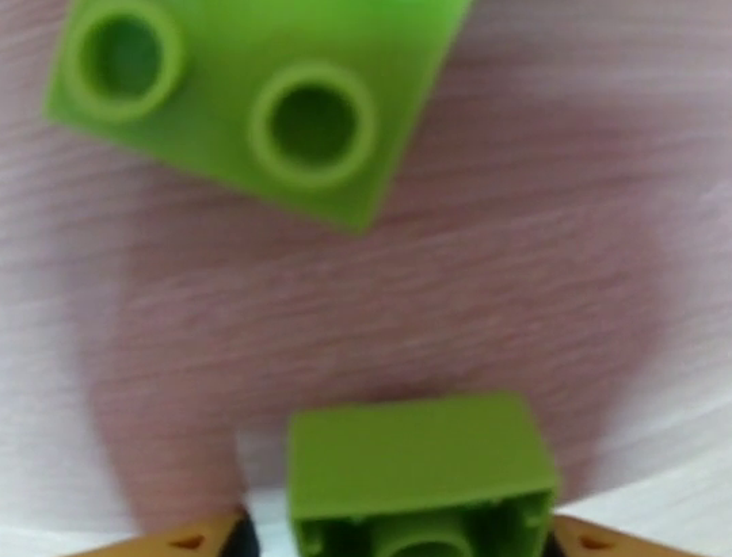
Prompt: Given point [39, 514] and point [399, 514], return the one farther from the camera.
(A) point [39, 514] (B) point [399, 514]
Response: (A)

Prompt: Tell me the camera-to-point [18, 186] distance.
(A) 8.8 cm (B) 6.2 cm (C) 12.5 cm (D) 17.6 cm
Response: (B)

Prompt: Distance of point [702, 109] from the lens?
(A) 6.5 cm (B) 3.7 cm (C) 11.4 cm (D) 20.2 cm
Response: (A)

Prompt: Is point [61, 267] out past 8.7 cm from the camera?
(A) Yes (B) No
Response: (B)

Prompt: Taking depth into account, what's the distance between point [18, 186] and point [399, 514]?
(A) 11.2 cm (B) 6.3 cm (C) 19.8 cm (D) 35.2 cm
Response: (B)

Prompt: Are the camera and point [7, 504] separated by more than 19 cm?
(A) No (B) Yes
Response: (A)

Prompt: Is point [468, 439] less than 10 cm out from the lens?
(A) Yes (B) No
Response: (A)

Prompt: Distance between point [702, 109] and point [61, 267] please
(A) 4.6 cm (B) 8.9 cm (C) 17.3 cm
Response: (B)

